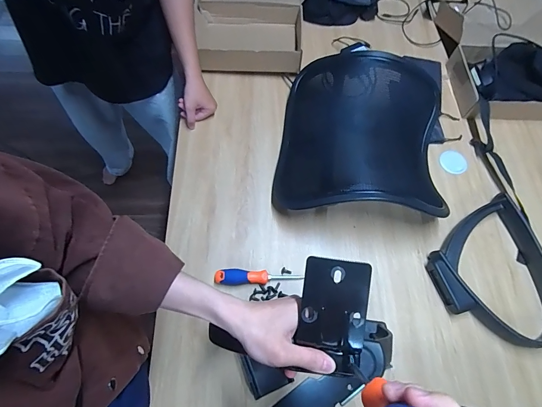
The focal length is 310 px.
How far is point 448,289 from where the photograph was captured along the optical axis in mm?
648

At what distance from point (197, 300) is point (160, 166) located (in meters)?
1.60

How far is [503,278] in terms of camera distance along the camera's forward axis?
68.8 centimetres

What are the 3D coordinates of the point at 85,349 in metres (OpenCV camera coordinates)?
(-0.235, 0.185, 0.400)

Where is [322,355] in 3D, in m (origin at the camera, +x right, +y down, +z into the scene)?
(0.056, 0.166, 0.344)

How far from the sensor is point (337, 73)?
0.83m

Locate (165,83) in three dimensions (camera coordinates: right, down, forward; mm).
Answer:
(-309, -351, 923)

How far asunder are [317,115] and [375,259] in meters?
0.40

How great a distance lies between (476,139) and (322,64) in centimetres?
45.6

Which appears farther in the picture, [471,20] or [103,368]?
[471,20]

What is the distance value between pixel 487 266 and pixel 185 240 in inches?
26.54

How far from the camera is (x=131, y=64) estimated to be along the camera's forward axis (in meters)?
0.81

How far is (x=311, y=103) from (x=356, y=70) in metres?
0.14

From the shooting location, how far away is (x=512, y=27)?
108.6 cm

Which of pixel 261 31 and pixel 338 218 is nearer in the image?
pixel 338 218

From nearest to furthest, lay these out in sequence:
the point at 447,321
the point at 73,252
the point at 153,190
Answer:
the point at 73,252
the point at 447,321
the point at 153,190

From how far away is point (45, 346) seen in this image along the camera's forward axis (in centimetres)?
27.6

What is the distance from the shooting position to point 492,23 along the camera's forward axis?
1.05 metres

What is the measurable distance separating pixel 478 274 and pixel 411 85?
475 mm

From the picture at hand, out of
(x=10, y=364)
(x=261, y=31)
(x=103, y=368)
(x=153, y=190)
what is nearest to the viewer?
(x=10, y=364)

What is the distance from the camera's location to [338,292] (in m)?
0.34

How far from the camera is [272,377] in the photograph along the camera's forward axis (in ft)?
1.95

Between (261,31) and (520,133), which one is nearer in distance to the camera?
(520,133)
